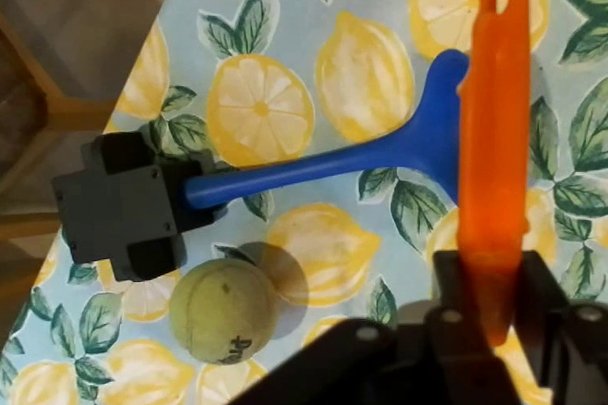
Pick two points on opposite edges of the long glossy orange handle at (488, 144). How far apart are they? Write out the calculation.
Real size ≈ 1.7 cm
Edges: (460, 144), (526, 145)
Apparent size = √((526 − 460)² + (145 − 144)²) = 66 px
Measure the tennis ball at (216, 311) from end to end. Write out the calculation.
Real size ≈ 6.3 cm
Edges: (169, 317), (276, 305)
Apparent size = √((276 − 169)² + (317 − 305)²) = 108 px
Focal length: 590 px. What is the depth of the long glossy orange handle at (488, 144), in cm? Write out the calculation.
Distance from the camera = focal length × real size ÷ apparent size = 590 × 1.7 ÷ 66 = 15.2 cm
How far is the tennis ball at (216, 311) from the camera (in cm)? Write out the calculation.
Distance from the camera = focal length × real size ÷ apparent size = 590 × 6.3 ÷ 108 = 34.4 cm
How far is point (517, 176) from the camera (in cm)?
15.0
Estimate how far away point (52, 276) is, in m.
0.47
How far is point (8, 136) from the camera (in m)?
0.86
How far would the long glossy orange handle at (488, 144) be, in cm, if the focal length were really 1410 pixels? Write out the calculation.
Distance from the camera = focal length × real size ÷ apparent size = 1410 × 1.7 ÷ 66 = 36.3 cm
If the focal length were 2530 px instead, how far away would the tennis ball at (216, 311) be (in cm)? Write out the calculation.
Distance from the camera = focal length × real size ÷ apparent size = 2530 × 6.3 ÷ 108 = 147.6 cm
